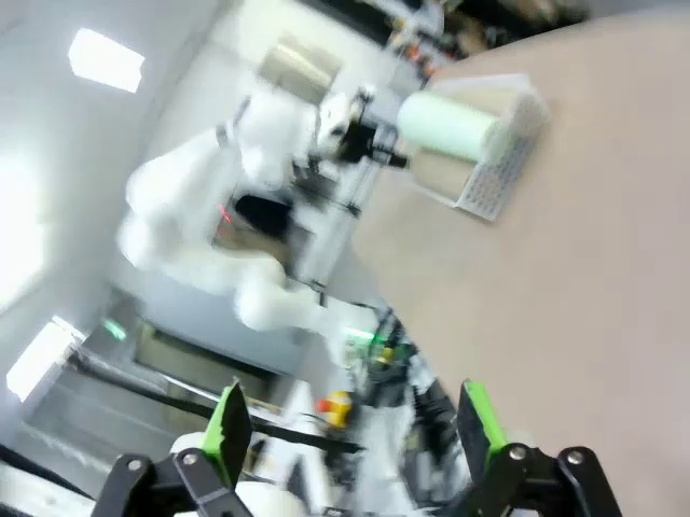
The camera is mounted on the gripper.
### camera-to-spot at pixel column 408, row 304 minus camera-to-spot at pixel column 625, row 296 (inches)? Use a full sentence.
How much farther the spot at pixel column 408, row 304 is than the spot at pixel column 625, row 296 from the camera: 15.4 in.

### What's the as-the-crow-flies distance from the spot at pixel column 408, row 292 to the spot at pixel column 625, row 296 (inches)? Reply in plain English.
Straight-line distance, the spot at pixel column 408, row 292 to the spot at pixel column 625, row 296: 17.0 in.

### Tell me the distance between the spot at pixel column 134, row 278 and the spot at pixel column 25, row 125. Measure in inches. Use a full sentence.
Measured point to point, the spot at pixel column 134, row 278 and the spot at pixel column 25, row 125 are 108.8 in apart.

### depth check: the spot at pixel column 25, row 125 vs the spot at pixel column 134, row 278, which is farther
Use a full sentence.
Between the spot at pixel column 25, row 125 and the spot at pixel column 134, row 278, the one lying at greater depth is the spot at pixel column 134, row 278.

